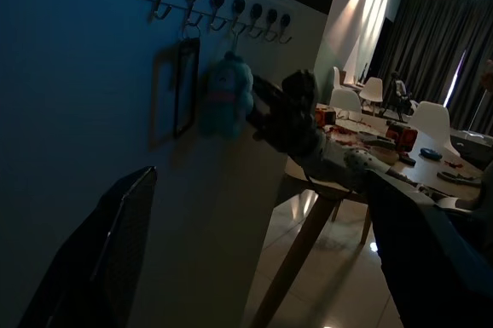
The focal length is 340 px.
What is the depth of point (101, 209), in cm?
8.6
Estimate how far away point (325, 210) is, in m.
0.82
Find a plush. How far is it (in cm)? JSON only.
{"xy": [228, 104], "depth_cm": 41.7}
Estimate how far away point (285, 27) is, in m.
0.56
